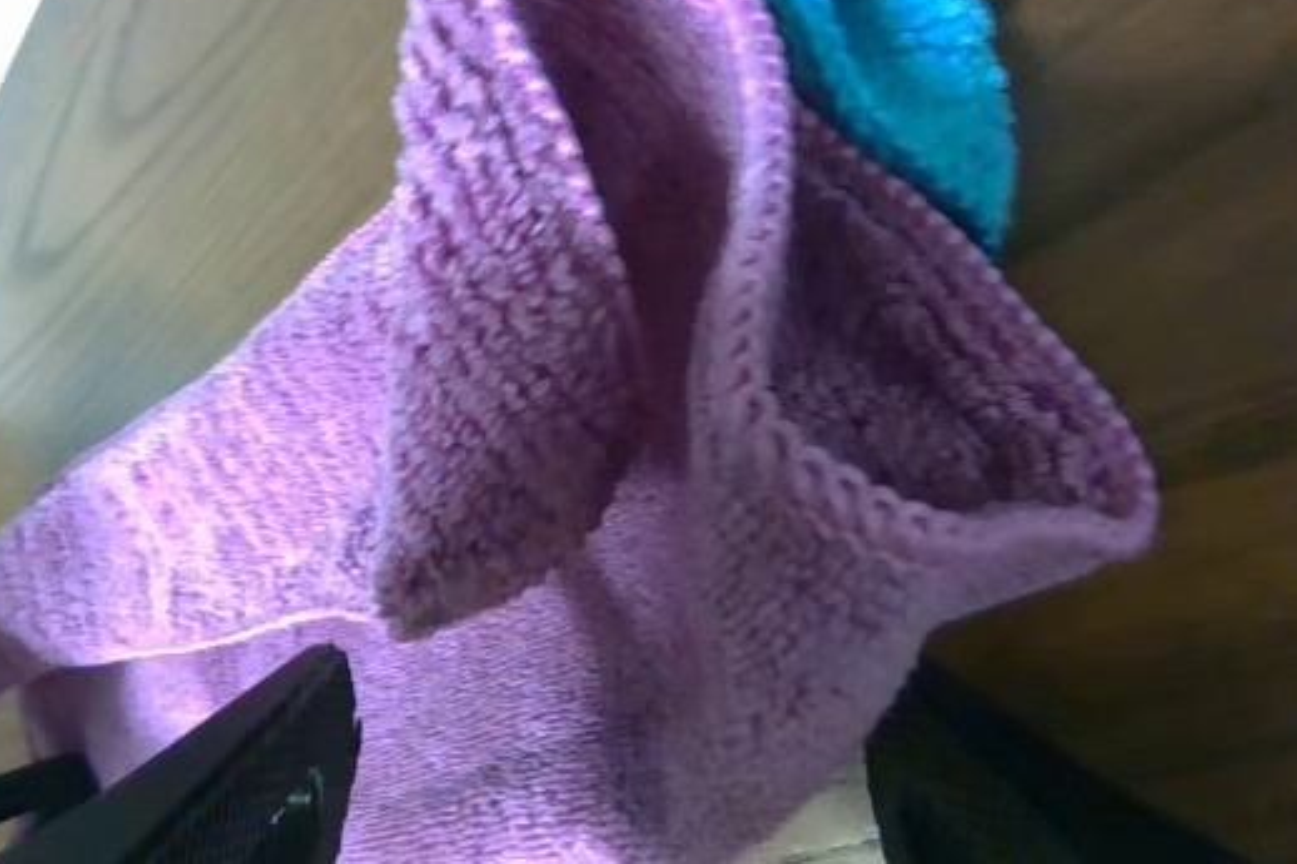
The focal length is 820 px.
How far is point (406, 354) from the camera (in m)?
0.090
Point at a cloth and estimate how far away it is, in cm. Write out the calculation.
Position in the image: (887, 23)
Opposite edges: (828, 118), (1003, 72)
Size in the image = √((1003 − 828)² + (118 − 72)²) = 181 px
Physical size ≈ 2.0 cm
Distance = focal length × physical size ÷ size in the image = 820 × 2.0 ÷ 181 = 9.1 cm
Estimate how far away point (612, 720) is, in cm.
11.5
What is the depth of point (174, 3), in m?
0.246
